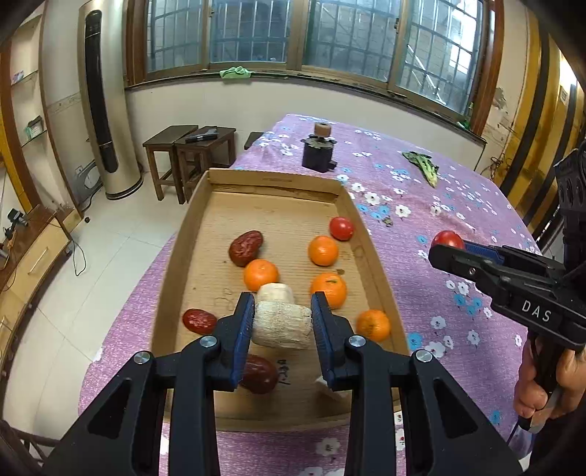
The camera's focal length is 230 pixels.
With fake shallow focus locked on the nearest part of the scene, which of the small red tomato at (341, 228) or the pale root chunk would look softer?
The small red tomato.
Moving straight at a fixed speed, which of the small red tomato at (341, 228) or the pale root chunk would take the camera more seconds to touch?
The small red tomato.
